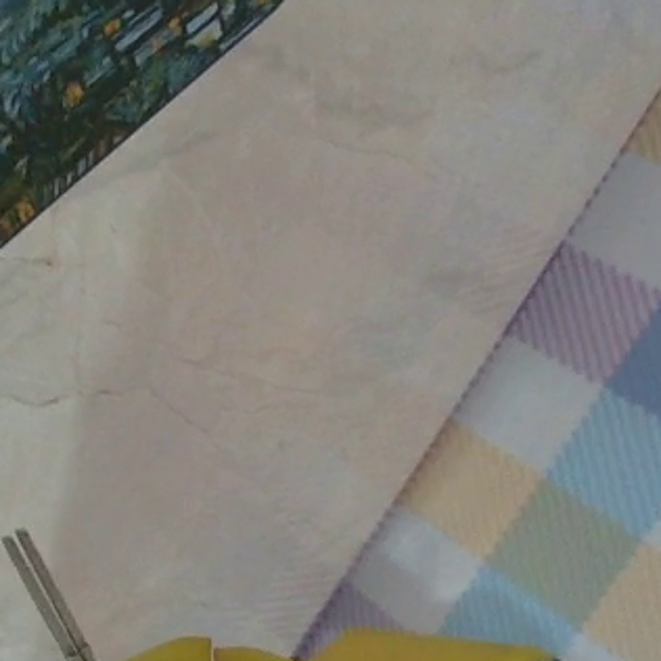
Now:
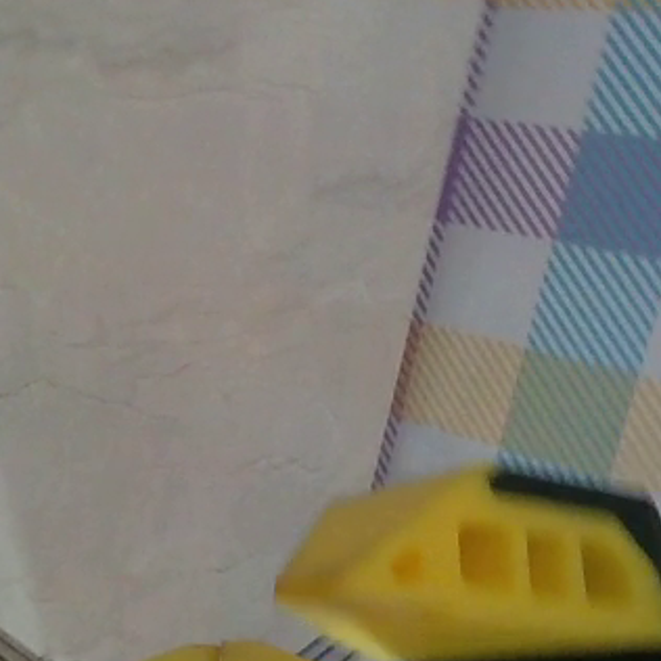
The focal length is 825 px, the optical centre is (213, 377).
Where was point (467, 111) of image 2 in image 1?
[566, 240]
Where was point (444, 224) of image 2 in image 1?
[505, 337]
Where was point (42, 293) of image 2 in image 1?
[182, 305]
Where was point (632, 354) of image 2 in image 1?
[642, 518]
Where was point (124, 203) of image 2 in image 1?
[281, 240]
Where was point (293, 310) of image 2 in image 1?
[365, 381]
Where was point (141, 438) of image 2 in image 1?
[200, 464]
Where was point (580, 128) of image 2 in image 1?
out of view
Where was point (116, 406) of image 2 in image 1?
[193, 429]
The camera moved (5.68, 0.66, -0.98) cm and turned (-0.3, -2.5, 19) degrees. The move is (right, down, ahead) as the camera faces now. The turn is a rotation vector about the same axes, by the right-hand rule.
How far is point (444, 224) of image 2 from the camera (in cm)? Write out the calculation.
Same point in image 1: (505, 337)
Lens distortion: small
Without the rotation = (505, 337) rotated by (0.3, 2.5, -19) degrees = (515, 232)
Shift in x = 515 - 444 = 71 px
Pixels from centre = 515 - 213 = 302 px
Depth = (focal length * move right - pixels from centre * move ahead) / shift = (825 * 5.68 - 302 * (-0.98)) / 71 = (4686 - (-295.96)) / 71 = 4981.96 / 71 = 70.2 cm
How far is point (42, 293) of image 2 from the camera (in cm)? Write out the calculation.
Same point in image 1: (182, 305)
Lens distortion: small
Without the rotation = (182, 305) rotated by (0.3, 2.5, -19) degrees = (195, 309)
Shift in x = 195 - 42 = 153 px
Pixels from centre = 195 - 213 = -18 px
Depth = (focal length * move right - pixels from centre * move ahead) / shift = (825 * 5.68 - (-18) * (-0.98)) / 153 = (4686 - 17.64) / 153 = 4668.36 / 153 = 30.5 cm
